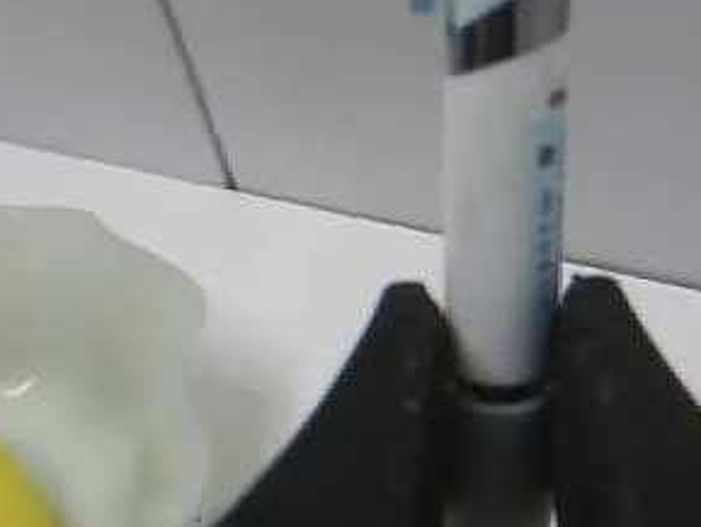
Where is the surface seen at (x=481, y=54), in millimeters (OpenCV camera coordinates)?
(10, -17, 94)

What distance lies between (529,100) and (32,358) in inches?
14.35

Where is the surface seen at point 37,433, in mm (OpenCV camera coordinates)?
(-102, 55, 426)

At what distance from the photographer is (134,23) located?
17.65 inches

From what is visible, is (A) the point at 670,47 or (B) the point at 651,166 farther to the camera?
(B) the point at 651,166

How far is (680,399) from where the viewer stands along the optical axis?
0.307 ft

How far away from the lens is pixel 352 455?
0.289 feet

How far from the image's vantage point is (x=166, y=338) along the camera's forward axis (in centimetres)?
38.2

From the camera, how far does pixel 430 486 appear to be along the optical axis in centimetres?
9.6

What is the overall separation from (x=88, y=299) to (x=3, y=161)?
0.524ft

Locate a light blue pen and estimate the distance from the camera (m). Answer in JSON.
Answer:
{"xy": [505, 52], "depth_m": 0.093}

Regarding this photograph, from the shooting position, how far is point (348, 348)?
41.7cm

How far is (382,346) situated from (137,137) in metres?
0.416

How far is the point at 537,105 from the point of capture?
0.096m

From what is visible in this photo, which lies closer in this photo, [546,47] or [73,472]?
[546,47]

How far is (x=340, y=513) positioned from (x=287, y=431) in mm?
320

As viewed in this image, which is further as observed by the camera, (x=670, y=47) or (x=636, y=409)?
(x=670, y=47)

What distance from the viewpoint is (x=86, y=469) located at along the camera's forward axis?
1.342 feet
